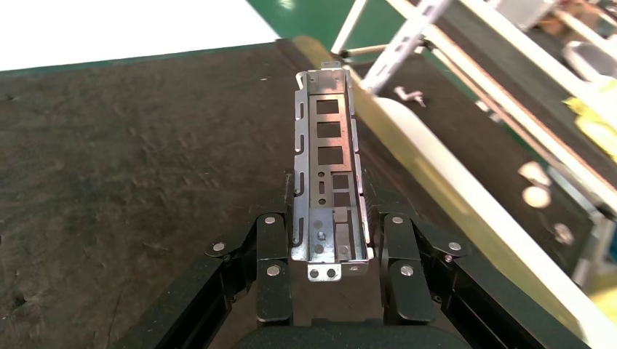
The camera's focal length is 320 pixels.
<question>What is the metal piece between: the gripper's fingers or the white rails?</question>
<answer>Fingers</answer>
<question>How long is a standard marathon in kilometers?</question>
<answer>A standard marathon is about 42.2 km long.</answer>
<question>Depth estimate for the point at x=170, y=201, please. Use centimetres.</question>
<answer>roughly 21.5 cm</answer>
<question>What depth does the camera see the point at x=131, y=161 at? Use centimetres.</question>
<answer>roughly 22.0 cm</answer>
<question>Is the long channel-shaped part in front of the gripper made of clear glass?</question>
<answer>No, it's made of silvery metal.</answer>
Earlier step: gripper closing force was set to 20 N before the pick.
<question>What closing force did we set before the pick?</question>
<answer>The closing force was set to 20 N.</answer>
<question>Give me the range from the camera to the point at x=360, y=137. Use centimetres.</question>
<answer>roughly 33.9 cm</answer>
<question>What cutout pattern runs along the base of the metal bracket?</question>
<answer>row of square holes</answer>
